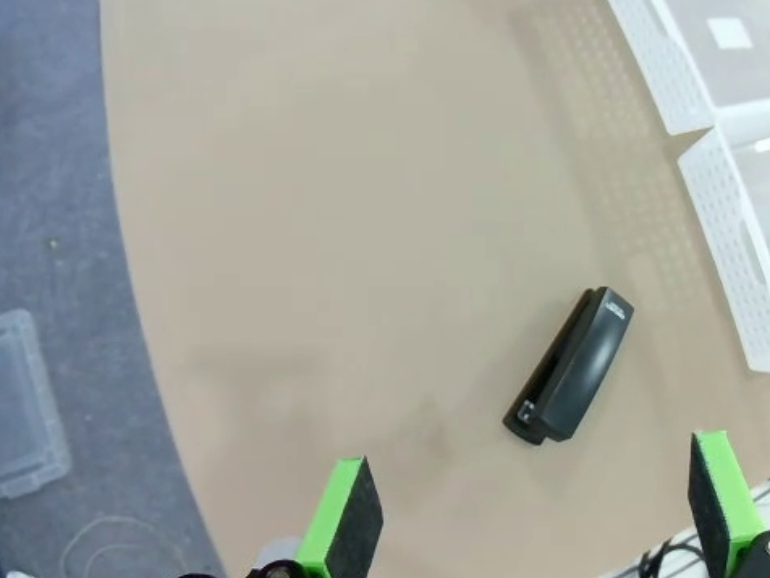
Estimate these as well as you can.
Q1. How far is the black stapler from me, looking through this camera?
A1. approx. 370 mm

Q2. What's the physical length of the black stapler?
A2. approx. 119 mm

